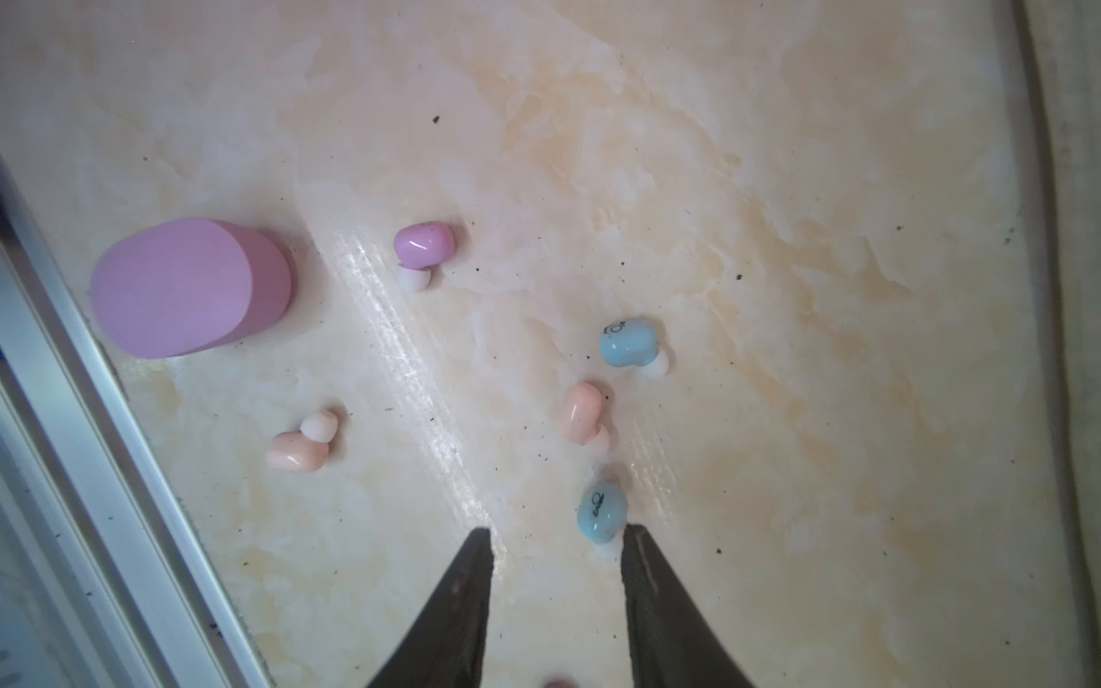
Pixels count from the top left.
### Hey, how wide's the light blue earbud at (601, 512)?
17 mm.

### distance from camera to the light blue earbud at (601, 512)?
145 mm.

